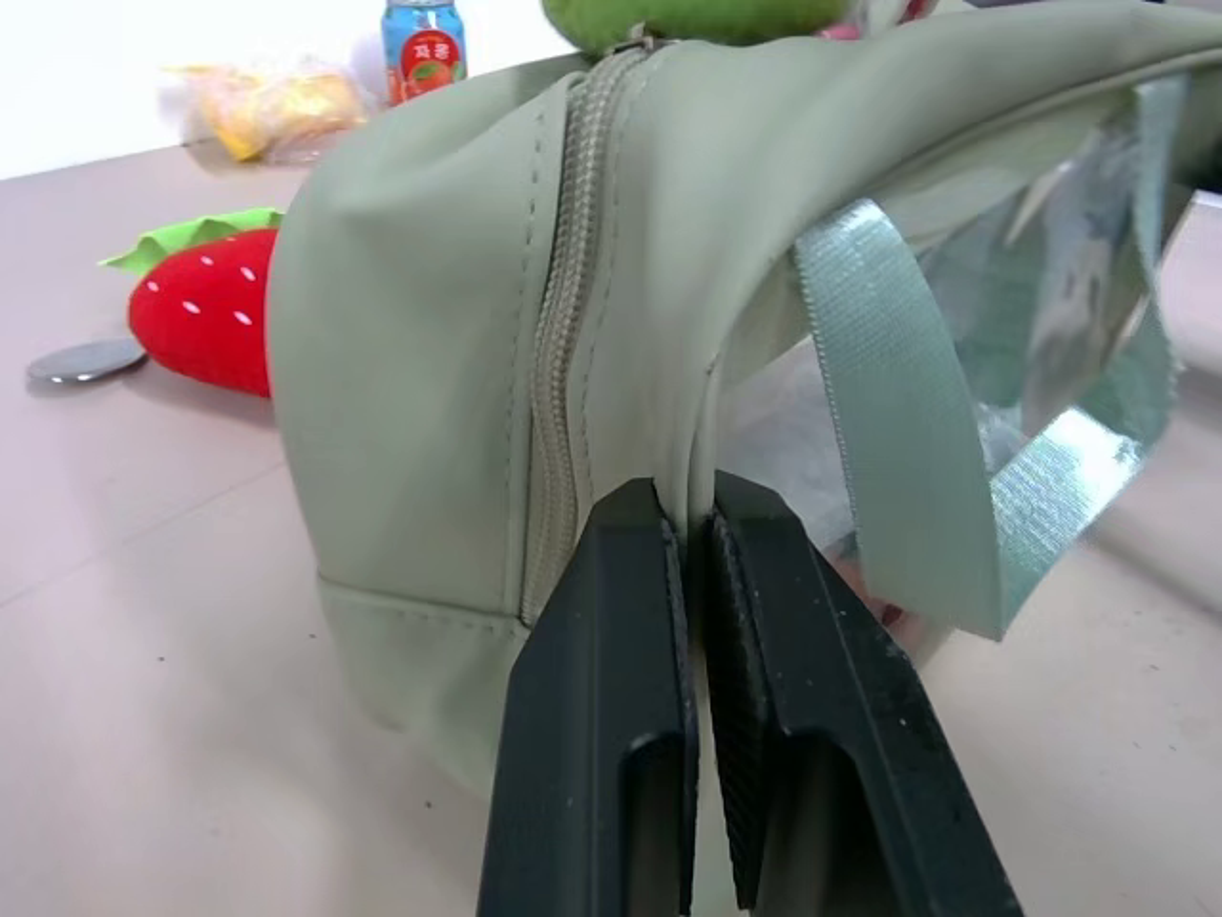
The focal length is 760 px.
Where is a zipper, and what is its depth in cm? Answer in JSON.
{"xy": [592, 100], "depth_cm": 10.3}
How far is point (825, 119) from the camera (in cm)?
9.7
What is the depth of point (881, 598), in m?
0.122
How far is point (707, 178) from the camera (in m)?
0.096
